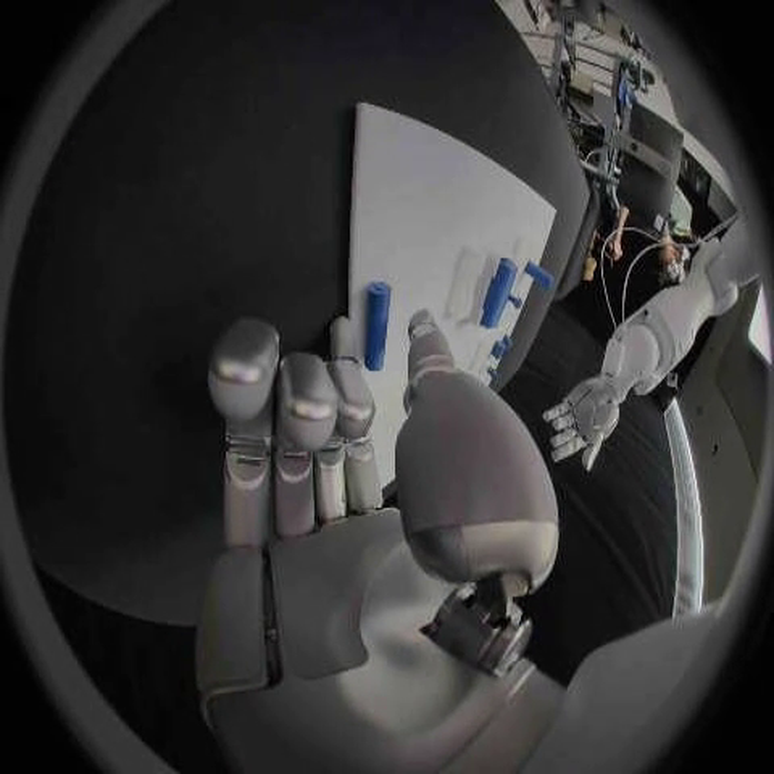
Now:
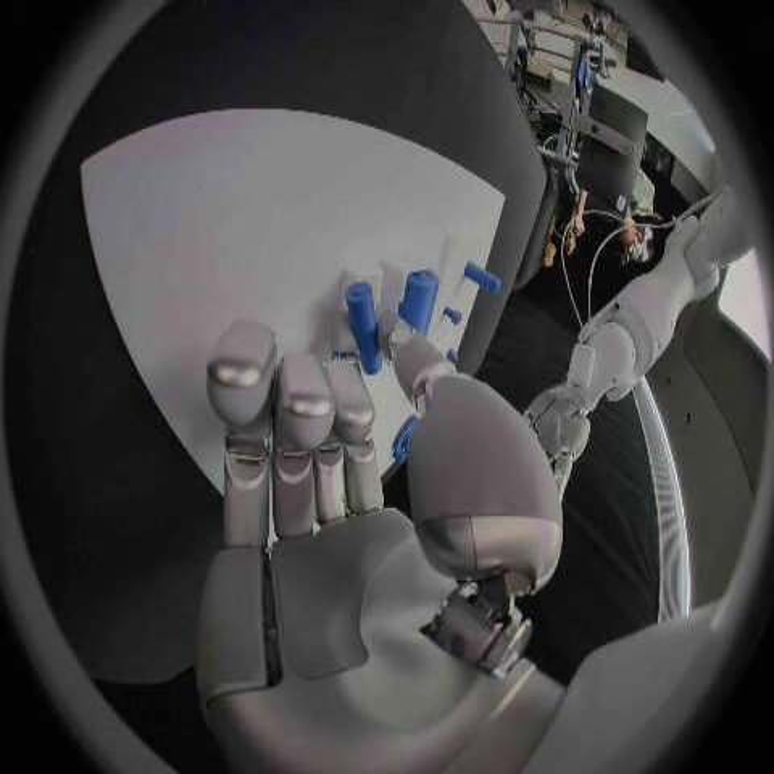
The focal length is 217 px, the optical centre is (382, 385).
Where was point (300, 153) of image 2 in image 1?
[452, 164]
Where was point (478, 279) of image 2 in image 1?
[533, 274]
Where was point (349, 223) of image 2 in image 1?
[467, 215]
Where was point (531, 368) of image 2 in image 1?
[566, 380]
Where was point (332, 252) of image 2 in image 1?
[457, 231]
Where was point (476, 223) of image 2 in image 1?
[533, 230]
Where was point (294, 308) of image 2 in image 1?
[432, 261]
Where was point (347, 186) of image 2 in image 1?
[469, 191]
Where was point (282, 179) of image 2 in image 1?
[443, 177]
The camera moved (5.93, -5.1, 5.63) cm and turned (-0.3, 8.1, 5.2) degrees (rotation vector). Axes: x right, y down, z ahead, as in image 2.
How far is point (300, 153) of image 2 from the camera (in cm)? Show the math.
Same point in image 1: (452, 164)
Lens distortion: too large to triangulate
Depth by eye ≈ 7.4 cm
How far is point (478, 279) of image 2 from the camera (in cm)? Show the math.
Same point in image 1: (533, 274)
Lens distortion: too large to triangulate
Depth by eye ≈ 22.4 cm
